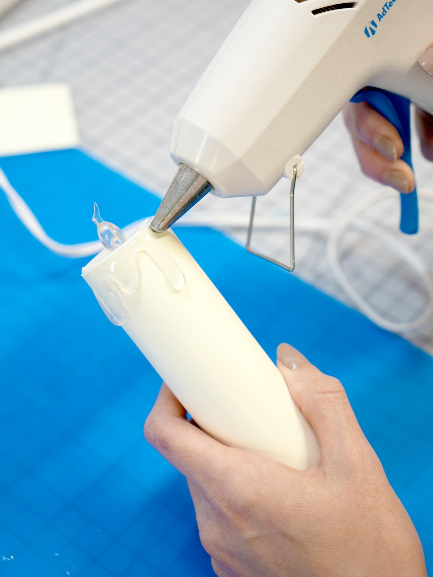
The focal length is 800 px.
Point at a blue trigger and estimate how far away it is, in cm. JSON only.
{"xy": [402, 125], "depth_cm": 41.2}
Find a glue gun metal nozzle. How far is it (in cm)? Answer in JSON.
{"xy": [180, 197], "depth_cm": 31.5}
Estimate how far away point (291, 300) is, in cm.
47.6
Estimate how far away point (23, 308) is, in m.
0.471
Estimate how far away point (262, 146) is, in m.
0.314
